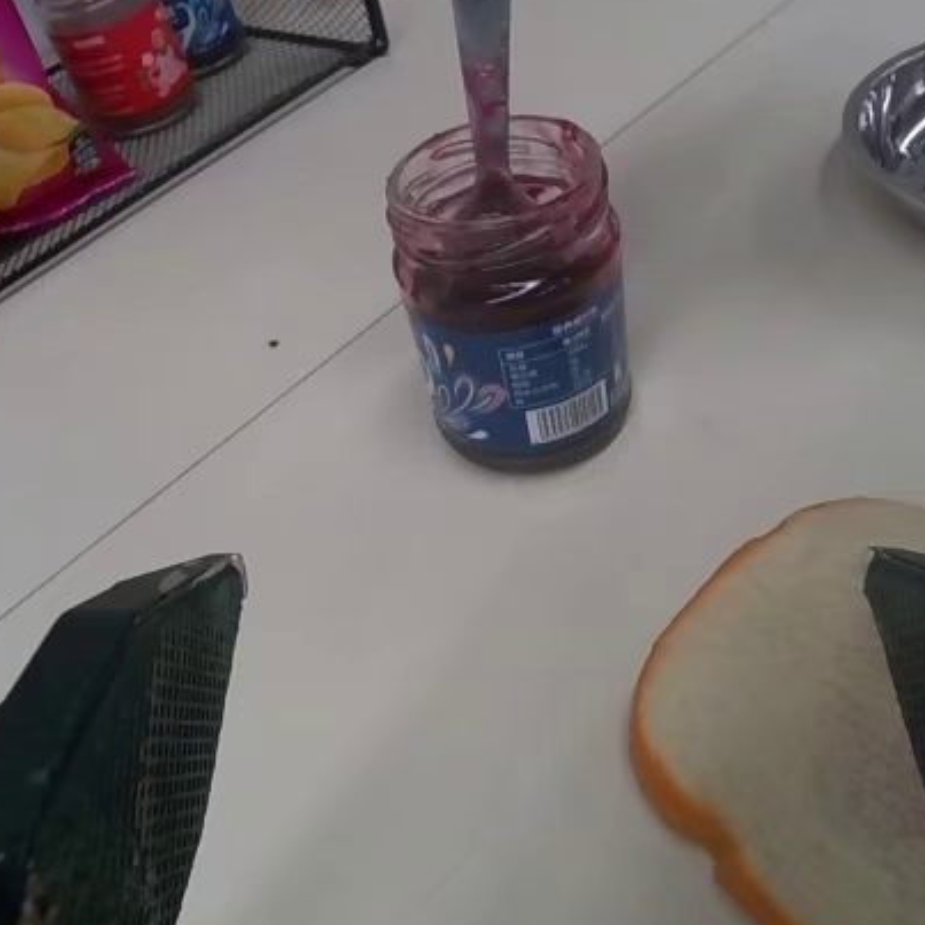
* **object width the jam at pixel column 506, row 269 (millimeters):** 54
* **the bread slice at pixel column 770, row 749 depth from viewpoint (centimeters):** 18
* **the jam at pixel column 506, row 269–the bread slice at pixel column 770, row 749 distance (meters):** 0.12
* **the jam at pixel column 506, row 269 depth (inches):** 8
